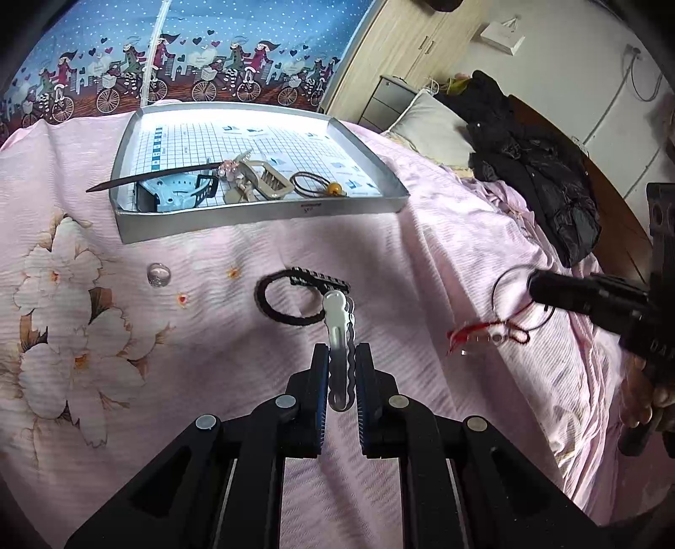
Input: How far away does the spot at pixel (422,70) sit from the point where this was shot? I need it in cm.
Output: Approx. 101.5 centimetres.
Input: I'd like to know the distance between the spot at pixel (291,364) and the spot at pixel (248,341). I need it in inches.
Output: Approx. 1.3 inches.
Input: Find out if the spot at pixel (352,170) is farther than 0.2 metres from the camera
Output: Yep.
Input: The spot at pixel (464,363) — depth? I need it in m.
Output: Approx. 0.221 metres.
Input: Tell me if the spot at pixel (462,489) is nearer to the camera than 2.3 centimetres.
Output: Nope.
